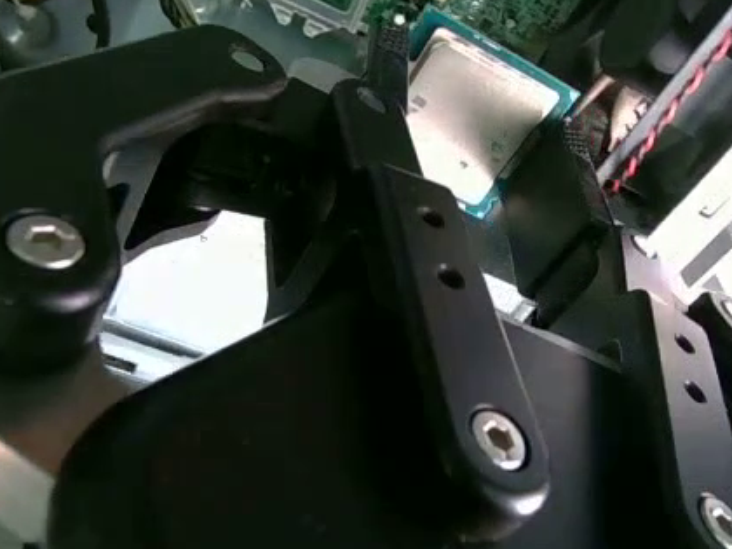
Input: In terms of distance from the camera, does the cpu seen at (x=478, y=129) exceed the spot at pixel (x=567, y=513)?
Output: yes
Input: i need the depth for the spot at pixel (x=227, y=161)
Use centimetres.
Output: It's 11.0cm away.
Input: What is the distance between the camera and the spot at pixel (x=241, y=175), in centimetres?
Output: Its depth is about 11.2cm.
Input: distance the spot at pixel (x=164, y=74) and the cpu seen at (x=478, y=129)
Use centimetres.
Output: It's about 7.8cm.
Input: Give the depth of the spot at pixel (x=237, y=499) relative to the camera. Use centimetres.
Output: Depth: 6.0cm.
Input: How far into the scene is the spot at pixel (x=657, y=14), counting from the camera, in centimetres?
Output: Roughly 20.3cm.
